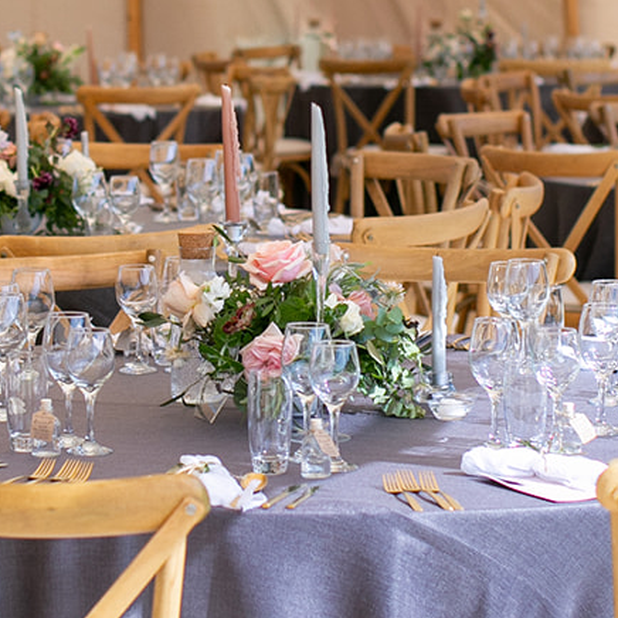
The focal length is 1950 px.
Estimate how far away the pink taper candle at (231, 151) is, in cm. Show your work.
Edge pixels: (227, 82), (233, 223)
Physical span ≈ 24.4 cm
Span in pixels = √((233 − 227)² + (223 − 82)²) = 141 px
Depth = focal length × physical span ÷ span in pixels = 1950 × 24.4 ÷ 141 = 337.4 cm
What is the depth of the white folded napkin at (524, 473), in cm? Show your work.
Edge pixels: (460, 464), (597, 482)
Physical span ≈ 20.7 cm
Span in pixels = √((597 − 460)² + (482 − 464)²) = 138 px
Depth = focal length × physical span ÷ span in pixels = 1950 × 20.7 ÷ 138 = 292.5 cm
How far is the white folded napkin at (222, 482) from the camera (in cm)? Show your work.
Edge pixels: (178, 466), (267, 503)
Physical span ≈ 14.1 cm
Span in pixels = √((267 − 178)² + (503 − 466)²) = 96 px
Depth = focal length × physical span ÷ span in pixels = 1950 × 14.1 ÷ 96 = 286.4 cm
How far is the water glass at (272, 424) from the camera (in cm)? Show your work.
Edge pixels: (269, 374), (269, 475)
Physical span ≈ 15.8 cm
Span in pixels = 475 − 374 = 101 px
Depth = focal length × physical span ÷ span in pixels = 1950 × 15.8 ÷ 101 = 305.0 cm
